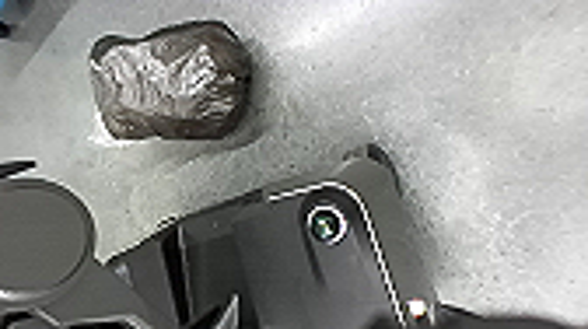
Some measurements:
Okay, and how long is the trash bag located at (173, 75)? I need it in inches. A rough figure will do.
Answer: I'd guess 13 inches.
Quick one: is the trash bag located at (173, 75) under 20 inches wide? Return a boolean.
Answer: True
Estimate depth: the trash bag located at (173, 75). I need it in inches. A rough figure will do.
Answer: Approximately 25 inches.
